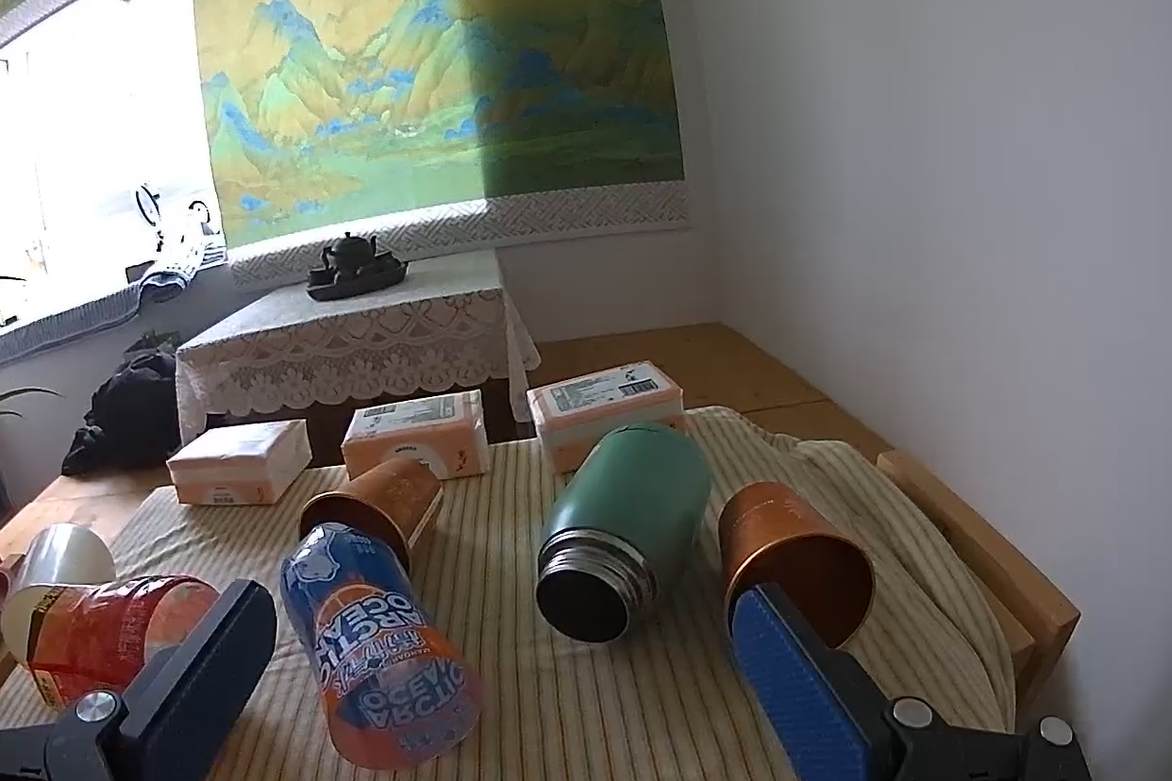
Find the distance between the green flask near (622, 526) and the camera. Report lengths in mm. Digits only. 259
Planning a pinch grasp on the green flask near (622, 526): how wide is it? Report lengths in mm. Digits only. 71
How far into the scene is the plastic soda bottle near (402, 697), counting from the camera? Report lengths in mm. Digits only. 204
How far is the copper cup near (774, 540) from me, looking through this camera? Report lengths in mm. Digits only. 222
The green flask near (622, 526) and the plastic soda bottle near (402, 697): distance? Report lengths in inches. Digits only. 4.8
